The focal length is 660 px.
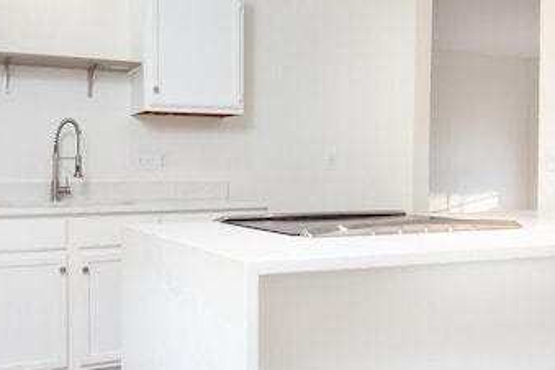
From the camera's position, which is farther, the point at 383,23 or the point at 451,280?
the point at 383,23

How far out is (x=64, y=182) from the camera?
3.53 m

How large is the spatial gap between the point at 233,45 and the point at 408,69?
1.42 meters

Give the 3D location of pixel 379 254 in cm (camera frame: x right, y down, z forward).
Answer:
(20, 13, 129)

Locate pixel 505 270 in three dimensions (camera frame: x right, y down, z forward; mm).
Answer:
(572, 216, 1696)

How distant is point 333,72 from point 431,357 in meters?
2.98

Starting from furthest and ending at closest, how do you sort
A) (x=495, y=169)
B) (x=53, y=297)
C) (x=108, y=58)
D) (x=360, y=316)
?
(x=495, y=169), (x=108, y=58), (x=53, y=297), (x=360, y=316)

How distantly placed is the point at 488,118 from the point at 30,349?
267 inches

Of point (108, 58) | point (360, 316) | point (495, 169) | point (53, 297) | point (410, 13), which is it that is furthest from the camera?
point (495, 169)

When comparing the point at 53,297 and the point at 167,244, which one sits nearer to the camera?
the point at 167,244

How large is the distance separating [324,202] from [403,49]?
1163 mm

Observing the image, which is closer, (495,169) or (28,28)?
(28,28)

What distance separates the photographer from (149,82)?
3407 mm

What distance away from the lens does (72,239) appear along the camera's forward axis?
9.96 ft

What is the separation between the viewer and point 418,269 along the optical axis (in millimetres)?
1571

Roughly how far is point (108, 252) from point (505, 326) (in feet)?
6.51

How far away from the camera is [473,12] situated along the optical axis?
590 centimetres

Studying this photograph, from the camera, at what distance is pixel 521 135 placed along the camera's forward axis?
873 cm

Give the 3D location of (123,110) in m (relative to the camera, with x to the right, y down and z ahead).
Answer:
(-0.88, -0.42, 3.70)

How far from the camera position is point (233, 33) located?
361 cm

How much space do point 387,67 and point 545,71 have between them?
1699 mm

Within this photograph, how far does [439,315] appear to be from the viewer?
1.59 m

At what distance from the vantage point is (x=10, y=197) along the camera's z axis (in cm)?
340
